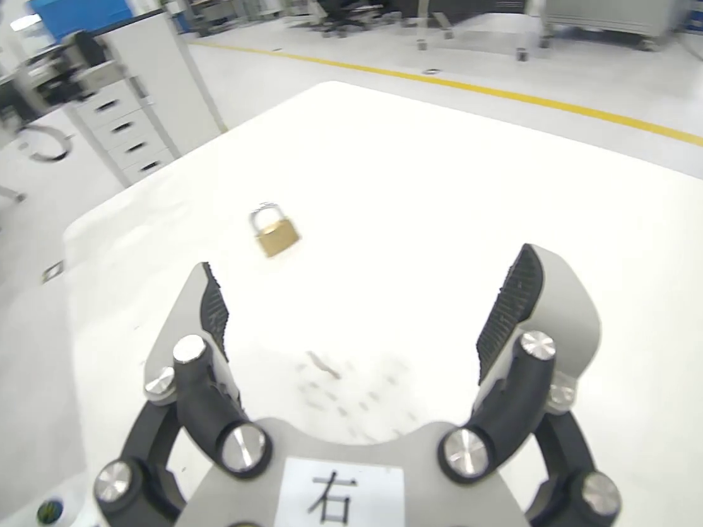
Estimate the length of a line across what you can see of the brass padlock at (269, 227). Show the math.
Actual span ≈ 3.9 cm
Edges: (256, 236), (287, 218)
Span in pixels = √((287 − 256)² + (236 − 218)²) = 36 px
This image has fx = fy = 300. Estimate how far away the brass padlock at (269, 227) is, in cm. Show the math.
Depth = focal length × actual span / span in pixels = 300 × 3.9 / 36 = 32.5 cm
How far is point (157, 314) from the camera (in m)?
0.323
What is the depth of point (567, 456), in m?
0.067
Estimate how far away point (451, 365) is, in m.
0.216
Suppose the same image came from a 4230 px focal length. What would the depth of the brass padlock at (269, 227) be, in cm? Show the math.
Depth = focal length × actual span / span in pixels = 4230 × 3.9 / 36 = 458.2 cm
